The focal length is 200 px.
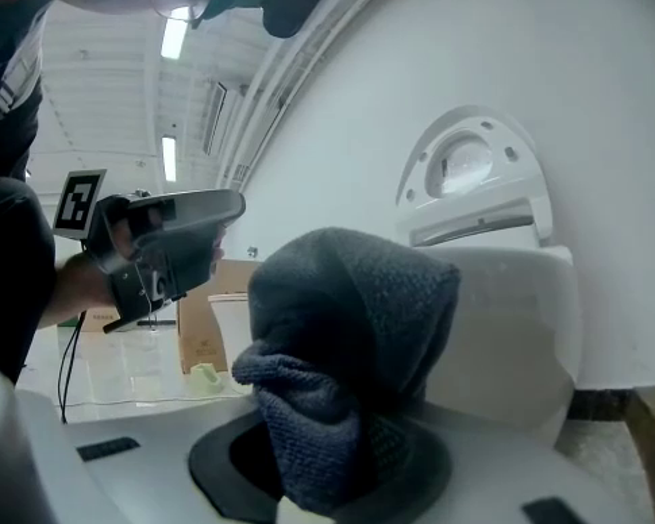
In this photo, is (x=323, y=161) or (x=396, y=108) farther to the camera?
(x=323, y=161)

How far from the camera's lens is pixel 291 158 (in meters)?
1.755

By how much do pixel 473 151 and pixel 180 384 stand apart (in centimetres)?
137.1

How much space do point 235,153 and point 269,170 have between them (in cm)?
77.8

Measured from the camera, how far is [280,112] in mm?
1935

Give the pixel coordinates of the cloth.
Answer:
(353, 323)

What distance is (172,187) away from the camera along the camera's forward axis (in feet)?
9.883

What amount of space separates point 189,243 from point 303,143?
1.709 m

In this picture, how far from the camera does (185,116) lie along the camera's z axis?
6.235ft

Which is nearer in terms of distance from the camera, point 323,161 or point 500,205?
point 500,205

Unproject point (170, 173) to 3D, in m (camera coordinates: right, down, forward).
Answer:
(-2.391, -1.422, 2.605)

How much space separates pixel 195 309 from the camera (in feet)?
2.848

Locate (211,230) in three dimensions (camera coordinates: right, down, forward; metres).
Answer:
(-0.121, -0.035, 0.197)

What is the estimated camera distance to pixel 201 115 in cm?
195.0

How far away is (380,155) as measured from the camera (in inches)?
36.49

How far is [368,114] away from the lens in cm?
101.8

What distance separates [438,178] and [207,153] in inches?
118.53

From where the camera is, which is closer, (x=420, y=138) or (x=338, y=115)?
(x=420, y=138)
